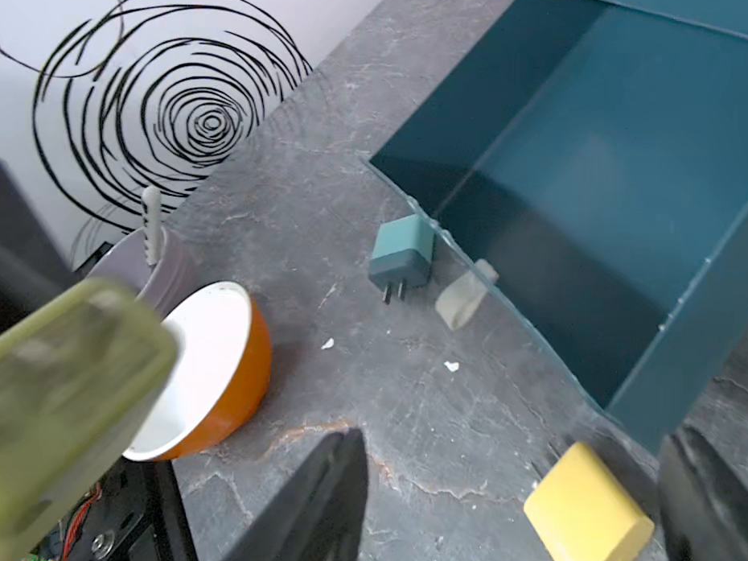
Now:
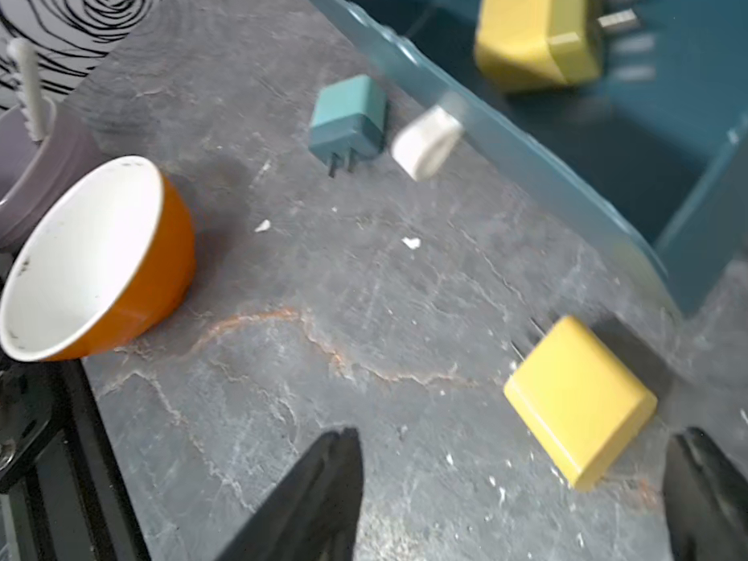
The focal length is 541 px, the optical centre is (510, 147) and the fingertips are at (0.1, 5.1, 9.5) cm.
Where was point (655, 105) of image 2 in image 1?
[637, 269]
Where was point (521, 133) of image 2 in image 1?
[516, 311]
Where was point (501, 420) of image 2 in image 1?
[522, 535]
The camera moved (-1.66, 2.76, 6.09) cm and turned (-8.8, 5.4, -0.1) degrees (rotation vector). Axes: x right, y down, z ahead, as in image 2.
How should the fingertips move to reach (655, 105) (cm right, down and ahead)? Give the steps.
Same point in image 1: (637, 269)
Lens distortion: small, but non-square pixels can throw off triangulation
Depth ≈ 19.3 cm
Right of the camera = (x - centre x) * depth / focal length = (655 - 510) * 19.3 / 541 = 5.2 cm
Down from the camera = (y - centre y) * depth / focal length = (105 - 147) * 19.3 / 541 = -1.5 cm
From the fingertips = (right, down, depth) - fingertips = (5.2, -1.5, 19.3) - (0.1, 5.1, 9.5) = (5.1, -6.6, 9.8) cm
Is that point where the fingertips would close? no
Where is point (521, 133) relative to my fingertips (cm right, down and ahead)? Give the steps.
Same point in image 1: (516, 311)
Lens distortion: small, but non-square pixels can throw off triangulation
Depth ≈ 12.4 cm
Right of the camera = (x - centre x) * depth / focal length = (521 - 510) * 12.4 / 541 = 0.3 cm
Down from the camera = (y - centre y) * depth / focal length = (133 - 147) * 12.4 / 541 = -0.3 cm
From the fingertips = (right, down, depth) - fingertips = (0.3, -0.3, 12.4) - (0.1, 5.1, 9.5) = (0.2, -5.4, 2.9) cm
Is that point where the fingertips would close? no
